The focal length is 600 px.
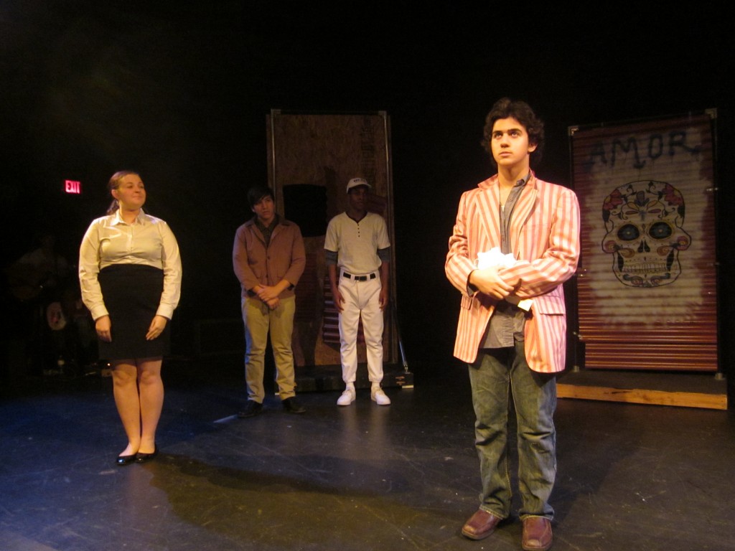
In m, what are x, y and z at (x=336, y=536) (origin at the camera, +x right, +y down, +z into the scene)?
(-0.12, 1.03, 2.38)

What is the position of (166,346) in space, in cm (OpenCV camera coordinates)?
(-115, 40, 345)

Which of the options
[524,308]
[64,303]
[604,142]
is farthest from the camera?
[64,303]

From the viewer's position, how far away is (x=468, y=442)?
3619 millimetres

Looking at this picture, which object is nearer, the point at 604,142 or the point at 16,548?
the point at 16,548

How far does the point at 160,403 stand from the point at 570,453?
2358mm

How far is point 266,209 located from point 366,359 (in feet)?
6.69

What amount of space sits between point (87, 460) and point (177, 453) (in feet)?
1.63

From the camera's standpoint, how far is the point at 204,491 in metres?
2.91

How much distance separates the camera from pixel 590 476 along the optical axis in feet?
9.87

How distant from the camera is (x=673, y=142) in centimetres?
488

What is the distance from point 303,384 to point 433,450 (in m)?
1.92

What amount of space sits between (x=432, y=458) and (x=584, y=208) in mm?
2938

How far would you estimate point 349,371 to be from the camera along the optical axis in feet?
15.6

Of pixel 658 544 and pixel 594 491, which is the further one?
pixel 594 491

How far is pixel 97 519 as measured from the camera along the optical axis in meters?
2.60

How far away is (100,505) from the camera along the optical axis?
9.05 ft

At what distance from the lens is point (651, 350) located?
5.00m

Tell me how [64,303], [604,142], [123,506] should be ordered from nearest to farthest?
[123,506] < [604,142] < [64,303]

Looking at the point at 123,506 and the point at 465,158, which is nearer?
the point at 123,506

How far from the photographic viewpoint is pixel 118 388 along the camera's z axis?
3375mm

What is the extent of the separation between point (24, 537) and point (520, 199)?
2.39 meters

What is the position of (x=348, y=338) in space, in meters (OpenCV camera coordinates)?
(-0.15, 0.49, 4.76)
